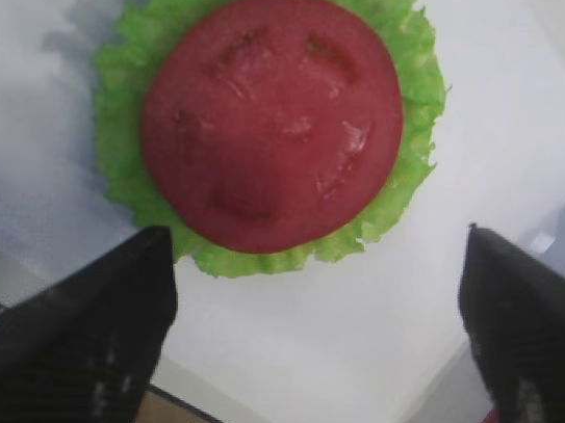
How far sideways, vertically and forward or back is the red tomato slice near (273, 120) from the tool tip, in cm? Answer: left: 1.4 cm; up: 2.3 cm; forward: 4.4 cm
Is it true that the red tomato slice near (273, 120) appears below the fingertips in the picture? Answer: no
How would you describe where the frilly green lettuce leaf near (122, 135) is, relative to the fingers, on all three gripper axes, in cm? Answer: left: 5.7 cm; up: 2.1 cm; forward: 3.5 cm
